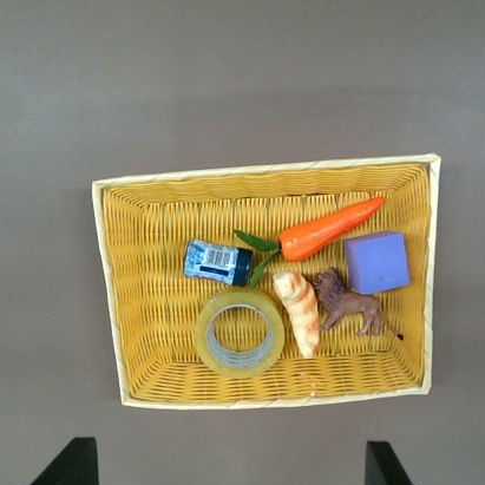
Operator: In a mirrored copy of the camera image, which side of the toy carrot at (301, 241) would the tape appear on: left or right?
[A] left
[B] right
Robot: B
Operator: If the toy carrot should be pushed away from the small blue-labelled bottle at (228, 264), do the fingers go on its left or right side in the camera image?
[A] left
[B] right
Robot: A
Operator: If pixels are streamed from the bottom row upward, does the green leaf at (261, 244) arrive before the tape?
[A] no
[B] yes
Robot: A
